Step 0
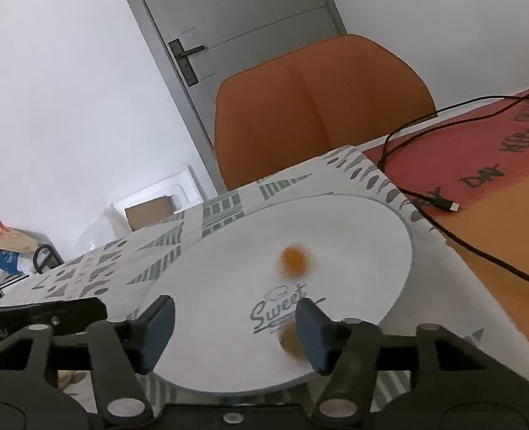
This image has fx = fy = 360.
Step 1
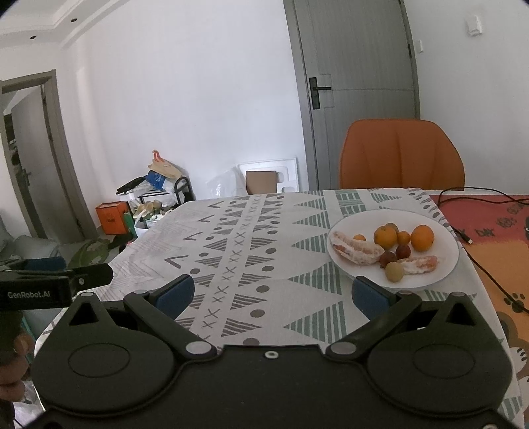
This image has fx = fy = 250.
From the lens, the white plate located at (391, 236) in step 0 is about 232 mm away.
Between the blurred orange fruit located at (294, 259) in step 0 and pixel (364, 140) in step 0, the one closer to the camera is the blurred orange fruit located at (294, 259) in step 0.
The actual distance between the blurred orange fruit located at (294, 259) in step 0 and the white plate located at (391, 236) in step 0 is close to 89 mm.
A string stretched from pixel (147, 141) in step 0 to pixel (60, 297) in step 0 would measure 1320 mm.
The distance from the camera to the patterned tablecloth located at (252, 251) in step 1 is 427 mm.
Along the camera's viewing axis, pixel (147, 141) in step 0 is 1636 mm out.
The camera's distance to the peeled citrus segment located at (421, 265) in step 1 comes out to 288 mm.
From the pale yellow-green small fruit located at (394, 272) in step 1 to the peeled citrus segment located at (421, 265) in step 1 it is 45 mm.
